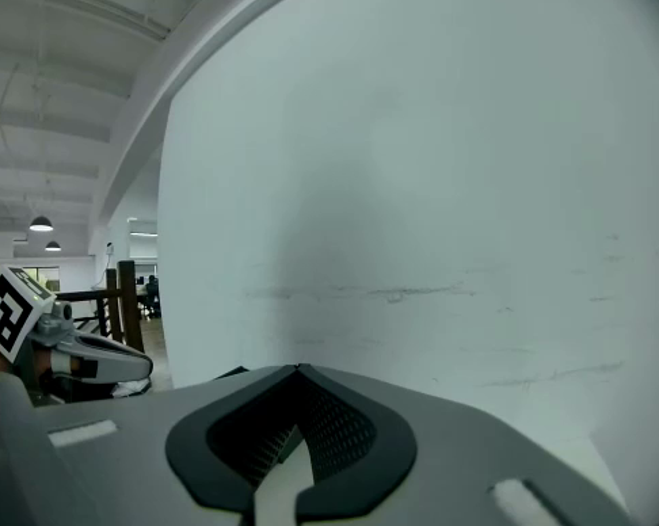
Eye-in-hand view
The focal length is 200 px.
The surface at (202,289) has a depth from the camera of 22.3 inches.
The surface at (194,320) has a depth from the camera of 23.5 inches.
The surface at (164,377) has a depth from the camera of 67.5 inches.
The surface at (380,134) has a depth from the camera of 13.0 inches.
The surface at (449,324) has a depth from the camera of 11.5 inches.
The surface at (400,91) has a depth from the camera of 12.2 inches.
